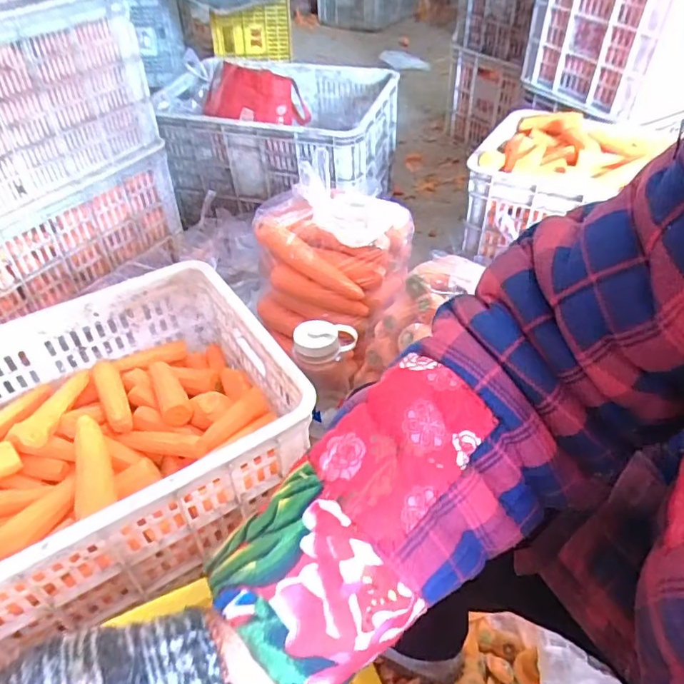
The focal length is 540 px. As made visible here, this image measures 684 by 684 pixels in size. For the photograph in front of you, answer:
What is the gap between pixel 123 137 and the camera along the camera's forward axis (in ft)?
3.214

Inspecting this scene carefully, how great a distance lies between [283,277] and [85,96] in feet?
1.471

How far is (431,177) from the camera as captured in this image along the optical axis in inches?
61.50

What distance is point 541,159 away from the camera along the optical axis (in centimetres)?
106.4

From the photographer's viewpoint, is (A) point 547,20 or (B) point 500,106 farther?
(B) point 500,106

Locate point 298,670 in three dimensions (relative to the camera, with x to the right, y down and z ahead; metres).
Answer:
(-0.016, 0.125, 0.204)

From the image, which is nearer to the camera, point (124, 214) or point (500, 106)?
point (124, 214)

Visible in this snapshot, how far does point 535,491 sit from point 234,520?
1.638 ft

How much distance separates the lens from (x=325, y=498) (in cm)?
22.8

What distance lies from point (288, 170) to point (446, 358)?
998mm

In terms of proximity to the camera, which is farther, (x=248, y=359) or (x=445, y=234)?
(x=445, y=234)

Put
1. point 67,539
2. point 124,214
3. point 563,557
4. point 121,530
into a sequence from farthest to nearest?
point 124,214 > point 121,530 > point 67,539 > point 563,557

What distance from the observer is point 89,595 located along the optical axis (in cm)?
59.4

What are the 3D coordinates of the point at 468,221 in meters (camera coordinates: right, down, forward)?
(0.256, -0.243, 1.080)

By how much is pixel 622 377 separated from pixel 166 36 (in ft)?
6.876

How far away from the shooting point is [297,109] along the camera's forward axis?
131.3 cm

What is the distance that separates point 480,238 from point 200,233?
62.6 cm

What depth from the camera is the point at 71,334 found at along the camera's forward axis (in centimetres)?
75.1

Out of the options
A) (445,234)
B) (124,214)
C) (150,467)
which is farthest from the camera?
(445,234)

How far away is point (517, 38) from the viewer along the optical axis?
1448 mm

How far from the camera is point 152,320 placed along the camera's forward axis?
0.817m

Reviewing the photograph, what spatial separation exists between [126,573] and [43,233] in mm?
610

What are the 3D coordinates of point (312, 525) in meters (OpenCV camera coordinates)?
(-0.012, 0.075, 0.219)
